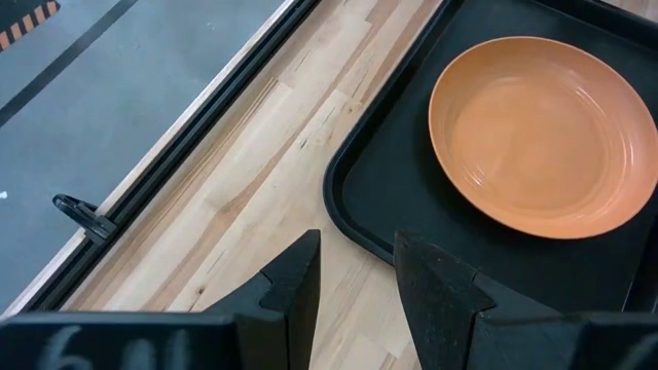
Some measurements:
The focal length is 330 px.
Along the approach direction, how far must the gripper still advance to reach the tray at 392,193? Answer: 25.9cm
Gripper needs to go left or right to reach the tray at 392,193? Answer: Right
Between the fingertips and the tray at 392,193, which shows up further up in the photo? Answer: The tray at 392,193
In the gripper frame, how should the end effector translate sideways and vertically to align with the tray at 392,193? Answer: 5.8cm to the right, then 8.0cm down
